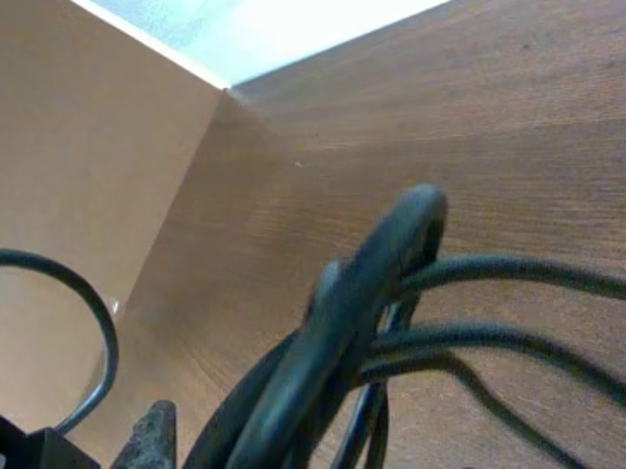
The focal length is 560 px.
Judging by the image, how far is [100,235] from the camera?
0.852 m

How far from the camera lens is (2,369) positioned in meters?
0.788

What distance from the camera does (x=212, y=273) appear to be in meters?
0.683

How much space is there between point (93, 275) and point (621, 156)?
737 millimetres

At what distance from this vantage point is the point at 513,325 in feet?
1.116

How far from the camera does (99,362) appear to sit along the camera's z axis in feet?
2.833

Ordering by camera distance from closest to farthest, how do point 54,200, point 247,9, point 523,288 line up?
point 523,288 < point 247,9 < point 54,200

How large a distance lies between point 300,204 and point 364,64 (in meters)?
0.164

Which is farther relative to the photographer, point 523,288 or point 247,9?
point 247,9

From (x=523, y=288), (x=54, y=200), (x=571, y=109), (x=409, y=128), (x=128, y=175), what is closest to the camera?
(x=523, y=288)

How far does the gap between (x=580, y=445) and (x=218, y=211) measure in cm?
54.7

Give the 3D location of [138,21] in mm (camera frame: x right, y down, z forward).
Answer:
(-266, -328, 823)

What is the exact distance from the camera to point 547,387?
31.0 centimetres

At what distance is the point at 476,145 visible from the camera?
0.426 meters

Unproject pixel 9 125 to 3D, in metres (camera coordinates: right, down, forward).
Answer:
(-0.451, -0.164, 0.771)

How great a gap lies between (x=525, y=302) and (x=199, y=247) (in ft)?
1.627

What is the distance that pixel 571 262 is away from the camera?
0.331 metres

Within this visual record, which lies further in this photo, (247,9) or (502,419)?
(247,9)

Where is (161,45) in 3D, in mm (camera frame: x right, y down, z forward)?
(-246, -307, 878)

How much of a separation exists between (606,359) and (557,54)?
21.2 cm

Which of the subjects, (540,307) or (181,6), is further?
(181,6)

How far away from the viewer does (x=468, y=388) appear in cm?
34.4

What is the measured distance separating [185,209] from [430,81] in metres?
0.476
